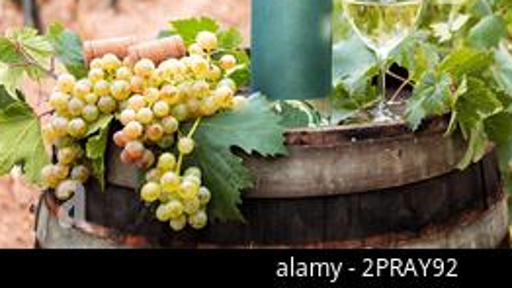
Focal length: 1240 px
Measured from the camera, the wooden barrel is 112.4 centimetres away.
